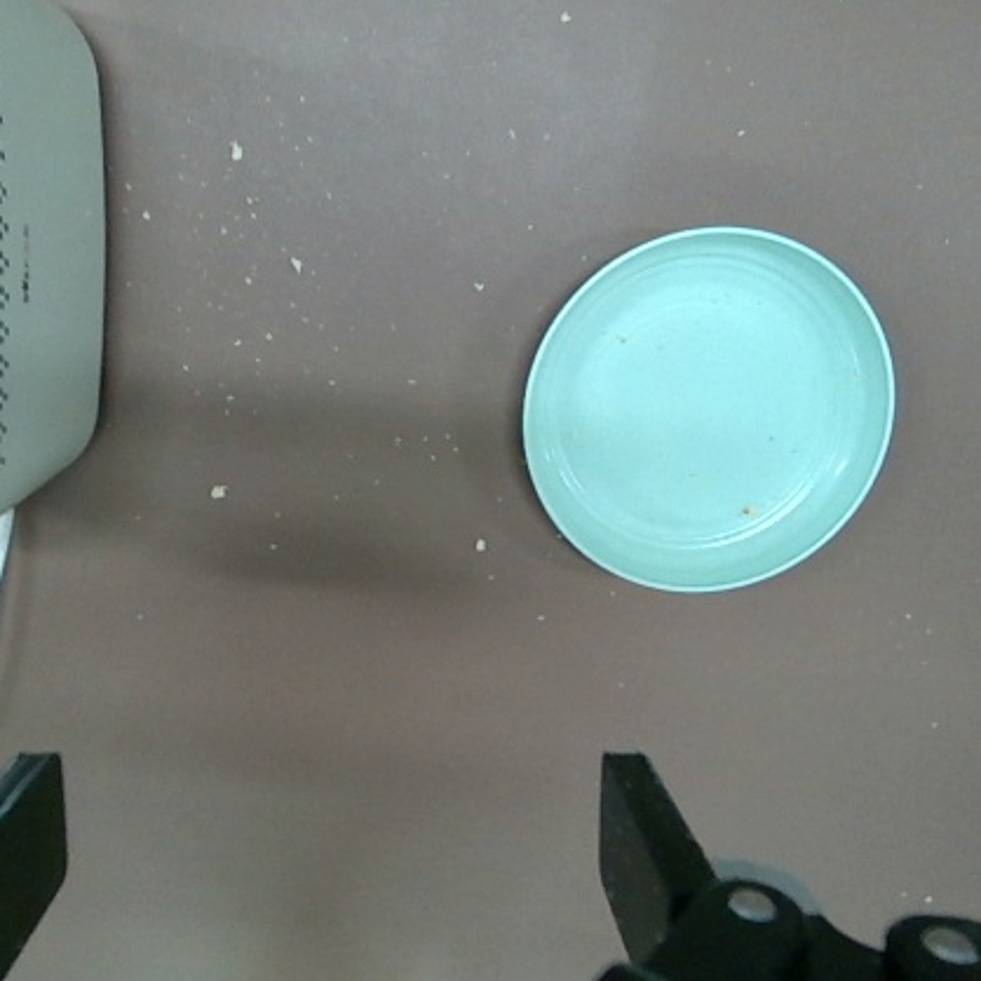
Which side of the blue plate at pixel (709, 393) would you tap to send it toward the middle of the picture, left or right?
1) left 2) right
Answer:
2
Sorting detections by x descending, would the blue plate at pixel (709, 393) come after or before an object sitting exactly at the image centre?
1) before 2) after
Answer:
1
